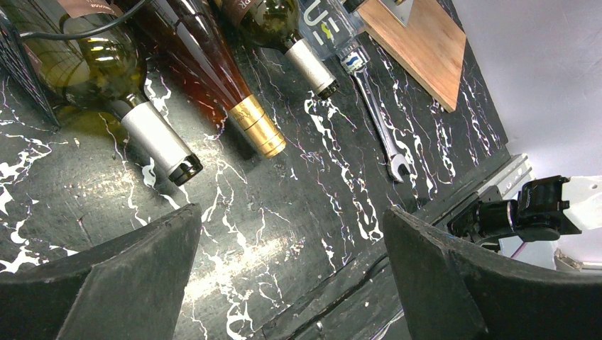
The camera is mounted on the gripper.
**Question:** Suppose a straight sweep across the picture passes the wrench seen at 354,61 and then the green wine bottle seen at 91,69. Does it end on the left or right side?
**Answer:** Left.

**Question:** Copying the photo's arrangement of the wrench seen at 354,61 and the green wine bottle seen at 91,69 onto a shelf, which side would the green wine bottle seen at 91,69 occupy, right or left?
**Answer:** Left.

